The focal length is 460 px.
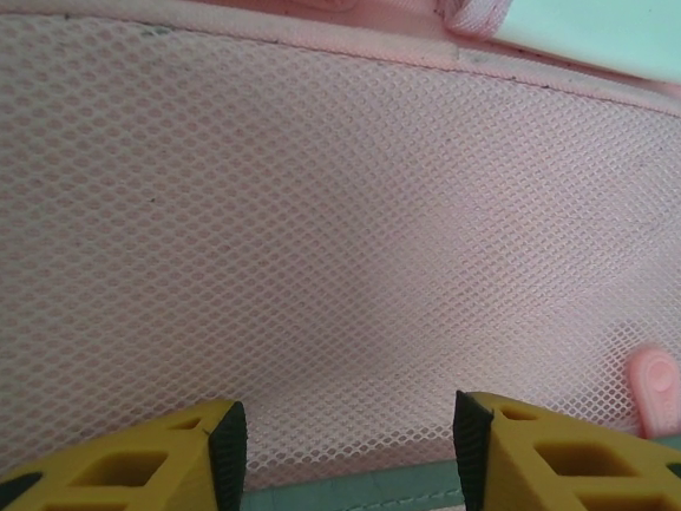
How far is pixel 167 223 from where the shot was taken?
0.094 meters

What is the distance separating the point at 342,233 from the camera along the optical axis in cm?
10.7

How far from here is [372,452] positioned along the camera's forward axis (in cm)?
10.9

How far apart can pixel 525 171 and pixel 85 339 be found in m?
0.111

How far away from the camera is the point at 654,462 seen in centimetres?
6.3

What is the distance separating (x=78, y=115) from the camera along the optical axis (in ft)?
0.279

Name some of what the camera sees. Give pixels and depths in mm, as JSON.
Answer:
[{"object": "teal stitched strip", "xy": [347, 509], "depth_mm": 103}]

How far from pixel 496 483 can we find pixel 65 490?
2.43 inches

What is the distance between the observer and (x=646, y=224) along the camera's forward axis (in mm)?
134

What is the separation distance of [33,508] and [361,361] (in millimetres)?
68

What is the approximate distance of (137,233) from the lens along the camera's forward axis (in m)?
0.092

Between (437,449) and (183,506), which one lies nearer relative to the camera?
(183,506)

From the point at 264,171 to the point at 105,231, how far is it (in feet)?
0.112

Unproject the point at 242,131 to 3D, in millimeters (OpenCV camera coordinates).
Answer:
(-21, -26, 96)

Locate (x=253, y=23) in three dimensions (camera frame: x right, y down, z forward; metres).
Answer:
(-0.018, -0.048, 0.094)

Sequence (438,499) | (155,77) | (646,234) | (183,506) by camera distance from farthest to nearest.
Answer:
(646,234) → (438,499) → (155,77) → (183,506)

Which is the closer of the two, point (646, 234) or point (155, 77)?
point (155, 77)

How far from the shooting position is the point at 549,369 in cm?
12.9
